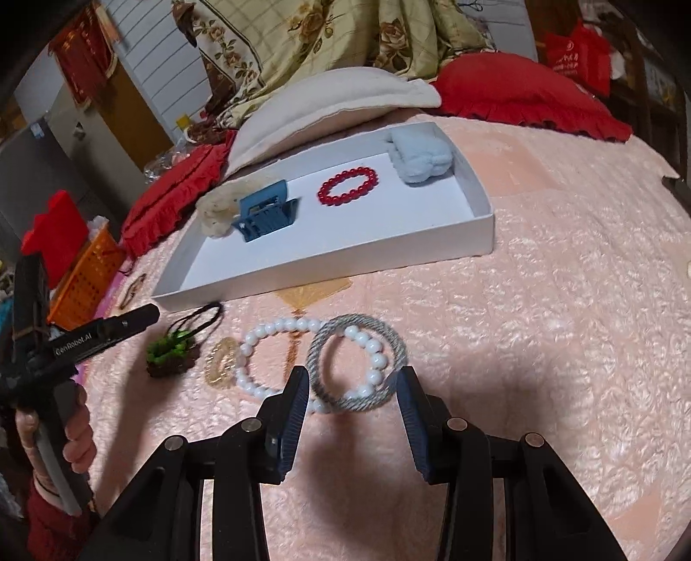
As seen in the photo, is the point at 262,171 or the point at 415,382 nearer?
the point at 415,382

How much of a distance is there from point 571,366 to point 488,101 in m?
0.41

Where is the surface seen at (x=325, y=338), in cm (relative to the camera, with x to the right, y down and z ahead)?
(-1.4, 2.0, 16.5)

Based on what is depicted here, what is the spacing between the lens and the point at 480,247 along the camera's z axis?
161 mm

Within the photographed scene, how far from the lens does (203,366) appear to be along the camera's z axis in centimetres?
19.7

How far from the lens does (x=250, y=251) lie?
26.3 centimetres

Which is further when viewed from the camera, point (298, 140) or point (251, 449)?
point (298, 140)

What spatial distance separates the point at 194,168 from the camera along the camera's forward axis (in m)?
0.40

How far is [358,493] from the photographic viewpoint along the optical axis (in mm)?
112

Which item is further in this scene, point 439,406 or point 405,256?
point 405,256

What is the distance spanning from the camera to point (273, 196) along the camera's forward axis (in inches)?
10.45

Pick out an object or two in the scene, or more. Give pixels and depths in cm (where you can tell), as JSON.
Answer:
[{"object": "gold clip", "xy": [220, 363], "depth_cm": 19.2}, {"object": "white pearl bracelet", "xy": [276, 329]}, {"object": "grey twisted-cord ring", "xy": [390, 346]}]

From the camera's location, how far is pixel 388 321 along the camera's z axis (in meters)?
0.17

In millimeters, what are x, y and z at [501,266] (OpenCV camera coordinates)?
(103, -27, 156)

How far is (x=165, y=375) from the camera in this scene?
0.21m

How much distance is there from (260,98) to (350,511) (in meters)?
1.05

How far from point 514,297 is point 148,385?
330 millimetres

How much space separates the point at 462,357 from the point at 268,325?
0.14 m
